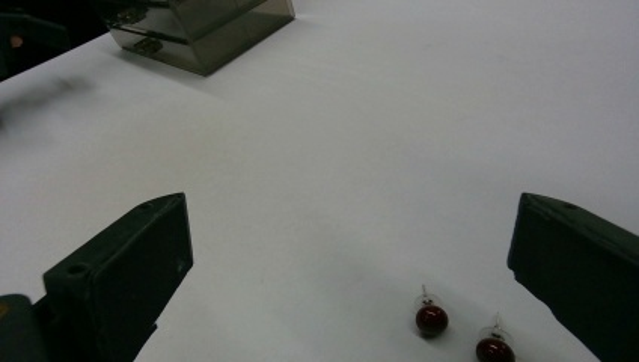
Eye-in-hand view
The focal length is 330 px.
What depth would a depth sensor at the camera report for point x=516, y=18, in millimetres? Answer in a sentence.
=> Relative to the camera, point x=516, y=18 sits at a depth of 267 mm.
Please tell me the depth of point x=165, y=279 as seen from the camera. I need it in millimetres. Tell me briefly.
=> The depth at point x=165, y=279 is 74 mm.
ok so point x=125, y=236 and point x=207, y=142, which one is further away from the camera in this shot
Answer in a sentence.
=> Checking point x=125, y=236 against point x=207, y=142, the farther from the camera turns out to be point x=207, y=142.
Now determine: point x=511, y=29 or point x=534, y=110, which is farther from the camera? Answer in a sentence.
=> Between point x=511, y=29 and point x=534, y=110, the object deeper in the scene is point x=511, y=29.
What depth would a depth sensor at the camera report for point x=223, y=246, in millimetres? Answer in a sentence.
=> In this image, the depth of point x=223, y=246 is roughly 174 mm.
Estimate the real-world distance between point x=511, y=29 and point x=223, y=246. I need it in millimetres. Answer in a sentence.
=> The vector from point x=511, y=29 to point x=223, y=246 has a length of 268 mm.
How far are point x=534, y=110 and point x=207, y=142 from each other, in millimetres? Answer in a sentence.
=> Taking depth into account, point x=534, y=110 and point x=207, y=142 are 218 mm apart.
